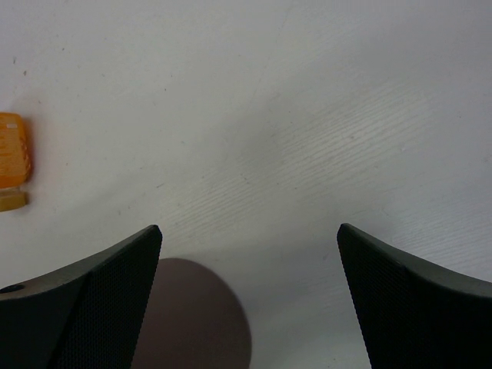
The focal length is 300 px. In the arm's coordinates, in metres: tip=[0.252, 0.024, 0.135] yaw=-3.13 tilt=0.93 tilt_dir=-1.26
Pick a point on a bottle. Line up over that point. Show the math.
Bottle: at (14, 157)
Spot straight below the gripper: (303, 209)
Gap right in the image ≈ -0.336 m
Gap up in the image ≈ 0.054 m
Image right, in the arm's axes = (cos(yaw), sin(yaw)) = (cos(-3.13), sin(-3.13)) = (-1.000, -0.012)
Image up, in the arm's axes = (-sin(yaw), cos(yaw)) = (0.012, -1.000)
Move = gap right × image right + gap up × image up = -0.336 × (-1.000, -0.012) + 0.054 × (0.012, -1.000) = (0.337, -0.050) m
Goal = tip + move = (0.252, 0.024) + (0.337, -0.050) = (0.589, -0.026) m
Length of the move = √(0.337² + (-0.050)²) = 0.341 m
Lined up already (within 0.02 m)? 0.341 ≥ 0.02, so no
